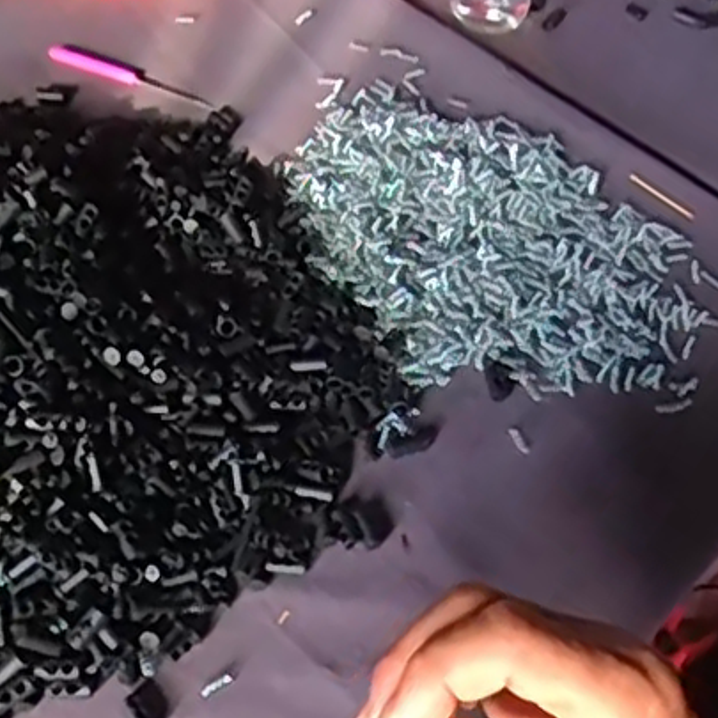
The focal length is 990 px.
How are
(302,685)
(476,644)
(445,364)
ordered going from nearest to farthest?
(476,644), (302,685), (445,364)

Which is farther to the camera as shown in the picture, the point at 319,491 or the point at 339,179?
the point at 339,179

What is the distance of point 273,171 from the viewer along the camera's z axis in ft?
1.956

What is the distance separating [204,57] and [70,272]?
0.231 m

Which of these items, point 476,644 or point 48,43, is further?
point 48,43

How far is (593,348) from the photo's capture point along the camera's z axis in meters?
0.532

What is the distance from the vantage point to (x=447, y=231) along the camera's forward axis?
0.572m

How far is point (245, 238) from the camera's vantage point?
0.536 m

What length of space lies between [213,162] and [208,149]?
0.013 m

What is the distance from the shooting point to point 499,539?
46.5 centimetres

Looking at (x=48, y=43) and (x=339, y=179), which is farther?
(x=48, y=43)

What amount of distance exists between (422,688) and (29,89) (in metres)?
0.487

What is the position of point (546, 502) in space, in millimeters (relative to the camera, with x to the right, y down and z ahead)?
(90, 69, 478)

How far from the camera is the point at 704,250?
57.8 cm

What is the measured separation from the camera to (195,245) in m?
0.537

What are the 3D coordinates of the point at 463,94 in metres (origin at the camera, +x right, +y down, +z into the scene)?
(0.068, -0.173, 0.647)

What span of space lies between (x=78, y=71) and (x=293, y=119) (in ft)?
0.465

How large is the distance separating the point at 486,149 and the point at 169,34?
0.756 feet

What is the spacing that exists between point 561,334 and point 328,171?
0.168 m

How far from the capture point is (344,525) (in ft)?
1.497

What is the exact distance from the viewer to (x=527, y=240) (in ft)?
1.891

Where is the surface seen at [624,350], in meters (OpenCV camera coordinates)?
(0.142, -0.005, 0.533)

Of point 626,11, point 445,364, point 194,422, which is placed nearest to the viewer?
point 194,422
